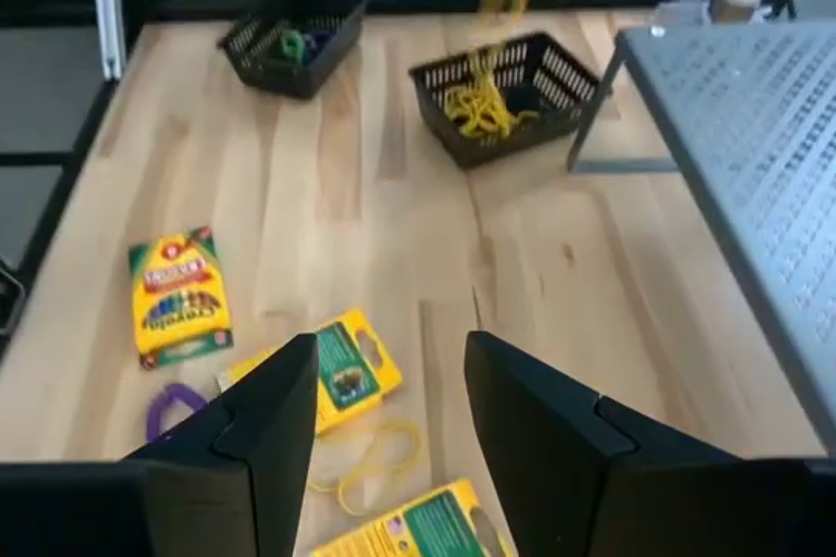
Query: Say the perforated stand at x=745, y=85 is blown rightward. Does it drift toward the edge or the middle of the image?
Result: the edge
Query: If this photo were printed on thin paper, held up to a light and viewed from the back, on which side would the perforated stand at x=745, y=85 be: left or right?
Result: left
